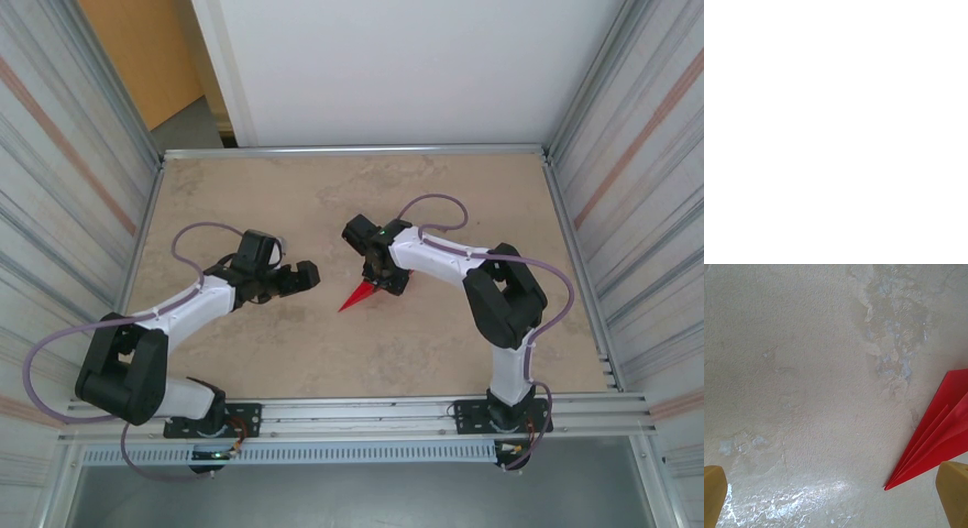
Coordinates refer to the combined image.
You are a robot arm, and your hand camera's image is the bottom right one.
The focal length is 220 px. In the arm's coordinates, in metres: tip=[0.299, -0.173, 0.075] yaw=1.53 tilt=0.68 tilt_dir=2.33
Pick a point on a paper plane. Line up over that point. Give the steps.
Paper plane: at (955, 423)
Where the gripper would land: (785, 445)
Error right in the image ≈ 0.175 m
Error up in the image ≈ 0.007 m
Image right, in the arm's axes = (cos(yaw), sin(yaw)) = (cos(1.53), sin(1.53)) = (0.041, 0.999)
Image up, in the arm's axes = (-sin(yaw), cos(yaw)) = (-0.999, 0.041)
Move = error right · image right + error up · image up = 0.175 · (0.041, 0.999) + 0.007 · (-0.999, 0.041) = (0.000, 0.175) m
Goal = tip + move = (0.299, -0.173) + (0.000, 0.175) = (0.299, 0.002) m
Distance to move = √(0.000² + 0.175²) = 0.175 m
Lined up before moving (within 0.02 m)? 0.175 ≥ 0.02, so no
